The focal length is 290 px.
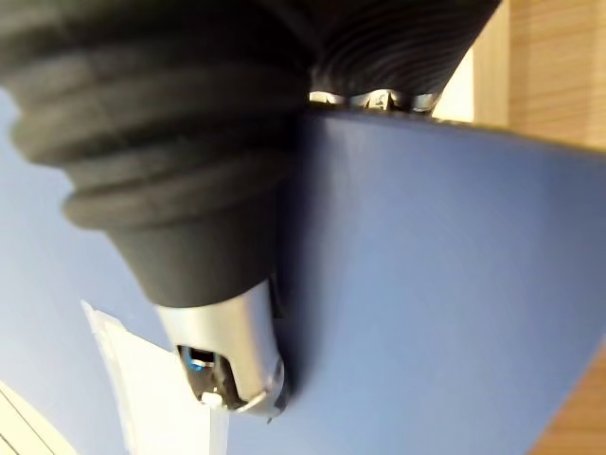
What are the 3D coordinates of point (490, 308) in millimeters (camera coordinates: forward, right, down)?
(73, 50, 18)

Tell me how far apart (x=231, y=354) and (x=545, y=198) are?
85 mm

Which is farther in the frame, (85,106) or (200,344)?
(200,344)

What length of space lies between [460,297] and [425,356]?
0.028 meters

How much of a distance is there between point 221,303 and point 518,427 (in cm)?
10.3

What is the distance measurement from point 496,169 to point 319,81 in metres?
0.054

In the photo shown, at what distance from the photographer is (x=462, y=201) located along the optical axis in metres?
0.064

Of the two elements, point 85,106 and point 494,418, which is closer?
point 85,106

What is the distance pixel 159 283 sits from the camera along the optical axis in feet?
0.222

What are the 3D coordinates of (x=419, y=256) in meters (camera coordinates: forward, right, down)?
(0.072, 0.032, 0.004)

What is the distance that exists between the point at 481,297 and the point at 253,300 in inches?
2.31

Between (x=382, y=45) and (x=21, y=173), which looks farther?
(x=21, y=173)

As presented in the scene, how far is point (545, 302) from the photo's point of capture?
0.069m

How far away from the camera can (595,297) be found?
63mm

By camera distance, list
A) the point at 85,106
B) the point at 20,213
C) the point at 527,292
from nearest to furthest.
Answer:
1. the point at 85,106
2. the point at 527,292
3. the point at 20,213

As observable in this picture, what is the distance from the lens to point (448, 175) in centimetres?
6.3

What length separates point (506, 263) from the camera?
0.068 m

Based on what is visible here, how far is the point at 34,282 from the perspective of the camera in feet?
0.431

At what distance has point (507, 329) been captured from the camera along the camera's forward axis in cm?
7.5

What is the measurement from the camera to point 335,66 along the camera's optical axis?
79 mm

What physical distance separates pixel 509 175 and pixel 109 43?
0.078m

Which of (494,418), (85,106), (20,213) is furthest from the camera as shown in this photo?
(20,213)

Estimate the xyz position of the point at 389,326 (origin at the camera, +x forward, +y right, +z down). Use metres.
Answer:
(0.091, 0.030, 0.028)
